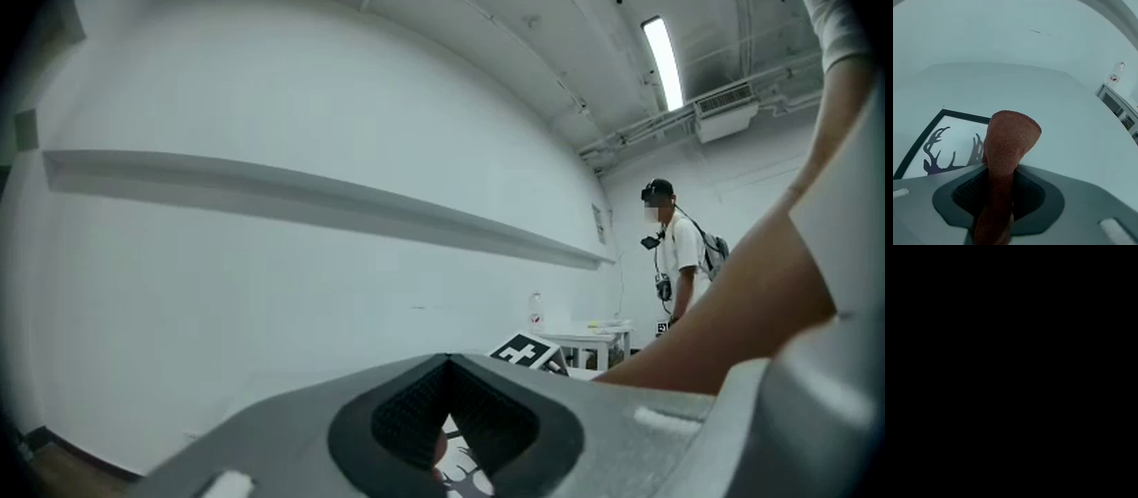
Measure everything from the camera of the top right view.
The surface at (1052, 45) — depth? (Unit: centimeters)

approximately 55 cm

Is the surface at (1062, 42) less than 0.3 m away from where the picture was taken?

no

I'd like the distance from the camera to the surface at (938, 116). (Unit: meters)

approximately 0.18 m

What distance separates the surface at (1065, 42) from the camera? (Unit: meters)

approximately 0.53 m

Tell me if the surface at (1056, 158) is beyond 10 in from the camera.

no

